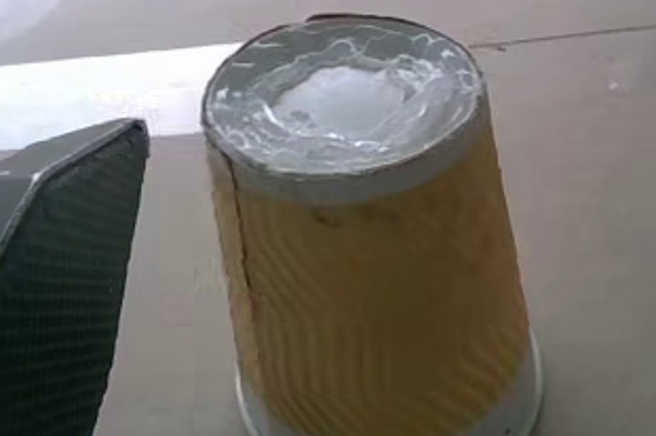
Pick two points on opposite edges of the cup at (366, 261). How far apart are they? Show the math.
Physical size ~ 5.9 cm
Edge pixels: (227, 280), (513, 241)
Apparent size = sqrt((513 - 227)**2 + (280 - 241)**2) = 289 px
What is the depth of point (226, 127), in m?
0.15
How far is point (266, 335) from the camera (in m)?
0.17
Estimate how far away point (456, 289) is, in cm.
15.8
